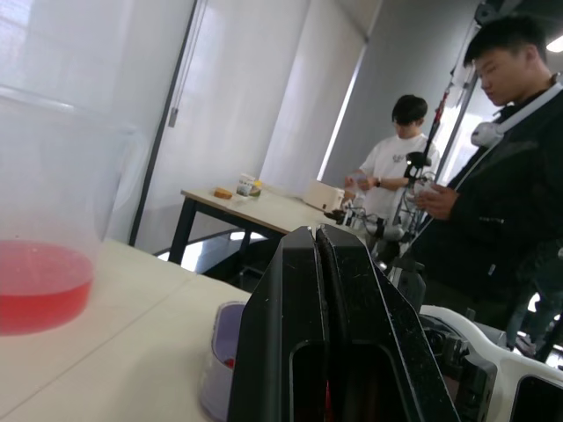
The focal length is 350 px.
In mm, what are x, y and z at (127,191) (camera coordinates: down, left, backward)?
(-30, 224, -495)

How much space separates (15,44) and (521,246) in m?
1.297

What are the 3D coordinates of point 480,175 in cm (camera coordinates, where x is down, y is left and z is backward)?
(-9.8, -52.5, -91.3)

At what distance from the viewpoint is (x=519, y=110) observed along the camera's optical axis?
0.915 metres

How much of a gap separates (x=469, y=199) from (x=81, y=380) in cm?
93.2

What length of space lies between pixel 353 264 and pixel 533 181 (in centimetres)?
98.8

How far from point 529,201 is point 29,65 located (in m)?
1.233

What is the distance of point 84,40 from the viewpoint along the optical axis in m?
0.888

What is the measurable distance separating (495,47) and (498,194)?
16.29 inches

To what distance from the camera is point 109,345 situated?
16.56 inches

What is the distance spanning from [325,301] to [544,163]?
3.278ft

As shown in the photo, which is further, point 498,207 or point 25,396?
point 498,207

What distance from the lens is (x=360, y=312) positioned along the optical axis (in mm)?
60

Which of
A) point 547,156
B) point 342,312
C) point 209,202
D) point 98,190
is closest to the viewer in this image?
point 342,312

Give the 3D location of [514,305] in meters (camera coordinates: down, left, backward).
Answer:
(0.255, -0.633, -0.939)

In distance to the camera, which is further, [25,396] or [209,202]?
[209,202]

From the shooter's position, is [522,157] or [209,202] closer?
[522,157]

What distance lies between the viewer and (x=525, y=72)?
92.0cm

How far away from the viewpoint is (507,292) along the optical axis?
3.058ft

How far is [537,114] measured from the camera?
2.852 feet

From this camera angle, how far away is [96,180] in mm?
398

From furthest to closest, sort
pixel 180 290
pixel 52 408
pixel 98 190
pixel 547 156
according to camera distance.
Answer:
pixel 547 156 > pixel 180 290 > pixel 98 190 > pixel 52 408

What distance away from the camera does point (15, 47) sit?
29.18 inches
